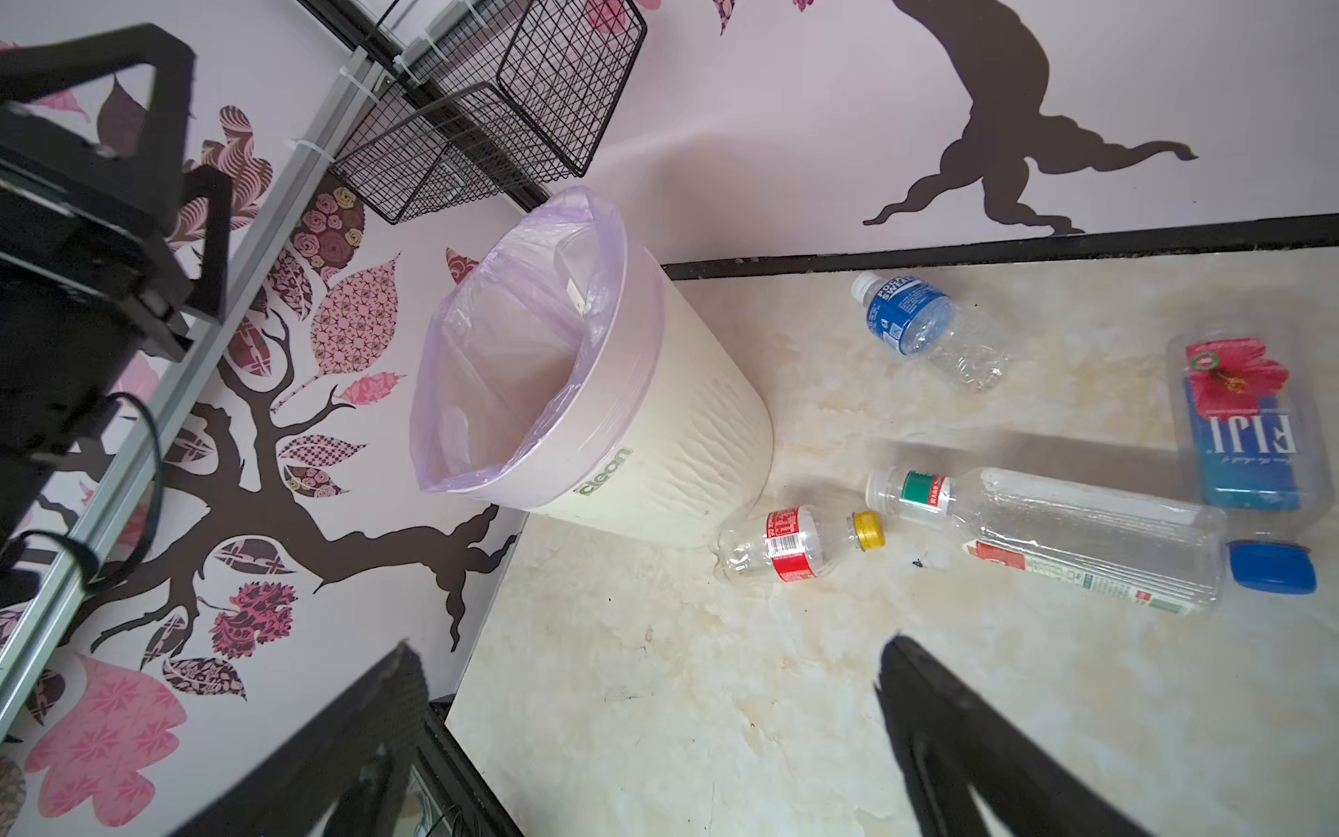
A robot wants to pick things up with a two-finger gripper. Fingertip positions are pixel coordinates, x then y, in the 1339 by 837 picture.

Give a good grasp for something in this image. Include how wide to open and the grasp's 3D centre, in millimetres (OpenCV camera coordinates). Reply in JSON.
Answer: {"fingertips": [[865, 345], [937, 283]], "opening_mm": 85, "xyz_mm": [253, -78, 474]}

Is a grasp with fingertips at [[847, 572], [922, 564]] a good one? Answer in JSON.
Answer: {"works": false, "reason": "slips"}

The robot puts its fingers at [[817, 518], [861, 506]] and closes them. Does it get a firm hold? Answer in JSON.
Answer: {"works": false, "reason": "slips"}

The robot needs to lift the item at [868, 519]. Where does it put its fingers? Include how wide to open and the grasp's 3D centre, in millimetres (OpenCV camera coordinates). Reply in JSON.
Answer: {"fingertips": [[848, 541], [898, 529]], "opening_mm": 44, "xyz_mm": [204, 119, 429]}

